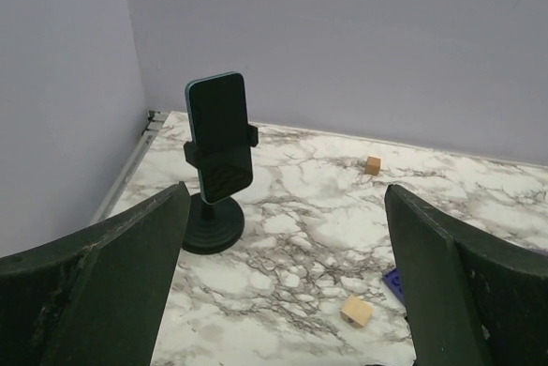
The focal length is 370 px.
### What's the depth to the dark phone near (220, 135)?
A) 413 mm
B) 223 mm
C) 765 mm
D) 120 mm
A

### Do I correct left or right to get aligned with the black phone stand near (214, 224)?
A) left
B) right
A

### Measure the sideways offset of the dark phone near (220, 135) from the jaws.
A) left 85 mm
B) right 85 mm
A

